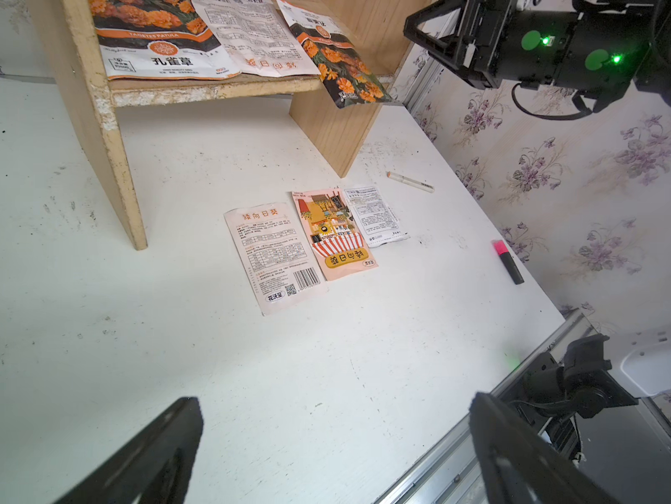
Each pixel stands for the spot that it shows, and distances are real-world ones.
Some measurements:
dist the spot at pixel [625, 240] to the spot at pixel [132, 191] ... 90.8 cm.
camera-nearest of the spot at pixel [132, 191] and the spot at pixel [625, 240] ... The spot at pixel [132, 191].
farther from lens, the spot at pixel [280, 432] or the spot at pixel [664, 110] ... The spot at pixel [664, 110].
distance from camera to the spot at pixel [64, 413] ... 27.6 cm.
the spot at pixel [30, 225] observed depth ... 34.2 cm.
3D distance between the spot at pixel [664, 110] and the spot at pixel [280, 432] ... 86.0 cm.
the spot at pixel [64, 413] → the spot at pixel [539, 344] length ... 75.1 cm.
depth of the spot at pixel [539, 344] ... 58.3 cm.
